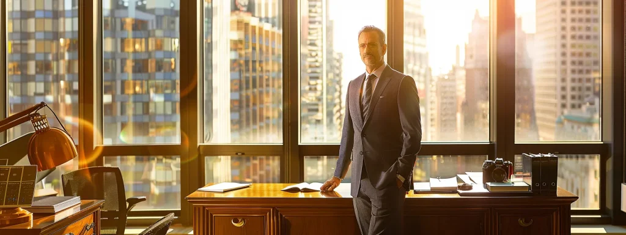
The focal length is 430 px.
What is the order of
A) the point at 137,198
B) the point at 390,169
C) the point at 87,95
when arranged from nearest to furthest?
the point at 390,169
the point at 137,198
the point at 87,95

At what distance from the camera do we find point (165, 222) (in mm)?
1753

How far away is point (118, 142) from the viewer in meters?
4.00

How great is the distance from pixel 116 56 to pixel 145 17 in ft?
1.48

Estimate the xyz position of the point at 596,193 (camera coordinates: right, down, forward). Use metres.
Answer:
(2.55, 0.68, 3.88)

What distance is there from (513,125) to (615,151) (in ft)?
2.91

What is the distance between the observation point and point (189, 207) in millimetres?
3945

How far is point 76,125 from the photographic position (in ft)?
13.0

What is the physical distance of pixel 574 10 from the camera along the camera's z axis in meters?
3.85

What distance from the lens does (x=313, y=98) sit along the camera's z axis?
3.92 m

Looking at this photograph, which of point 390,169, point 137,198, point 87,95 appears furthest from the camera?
point 87,95

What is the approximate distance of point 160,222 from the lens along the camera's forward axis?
1.71 metres

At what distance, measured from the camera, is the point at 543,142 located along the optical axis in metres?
3.87

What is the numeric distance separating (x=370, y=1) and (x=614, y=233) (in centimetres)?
287

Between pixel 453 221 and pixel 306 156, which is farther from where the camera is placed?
pixel 306 156

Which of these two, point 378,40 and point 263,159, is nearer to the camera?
point 378,40

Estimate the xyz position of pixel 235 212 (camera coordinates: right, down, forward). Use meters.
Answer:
(-0.48, 0.59, 2.68)

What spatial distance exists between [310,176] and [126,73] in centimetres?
194

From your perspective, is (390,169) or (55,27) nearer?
(390,169)

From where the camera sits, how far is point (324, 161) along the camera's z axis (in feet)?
13.0

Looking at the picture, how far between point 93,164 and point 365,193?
2733 millimetres

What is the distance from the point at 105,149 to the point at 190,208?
3.11 feet

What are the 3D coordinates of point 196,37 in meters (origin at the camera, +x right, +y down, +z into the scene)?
(-1.04, -0.72, 3.88)
